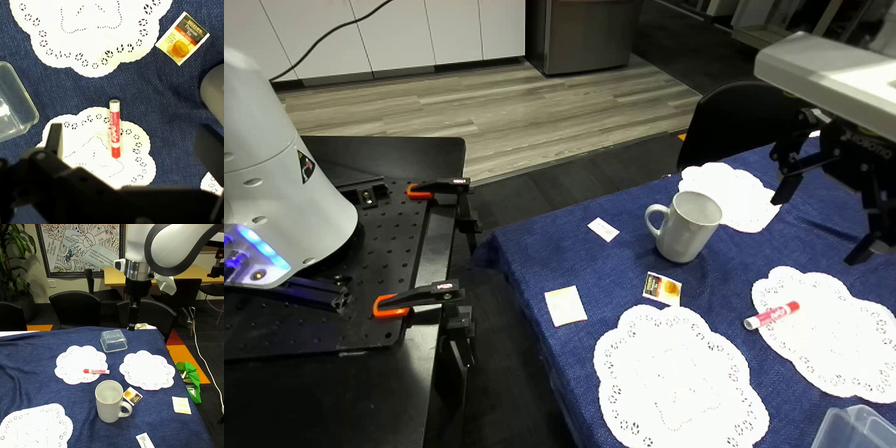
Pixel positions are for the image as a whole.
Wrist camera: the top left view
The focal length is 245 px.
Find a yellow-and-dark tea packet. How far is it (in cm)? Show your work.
Location: (182, 39)
Edges: (169, 28), (195, 50)
Size in pixels = √((195 - 169)² + (50 - 28)²) = 34 px
Real size ≈ 5.6 cm
Depth = focal length × real size / size in pixels = 245 × 5.6 / 34 = 40.4 cm
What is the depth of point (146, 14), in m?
0.381
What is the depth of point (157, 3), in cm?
37.4
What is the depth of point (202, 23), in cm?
38.2
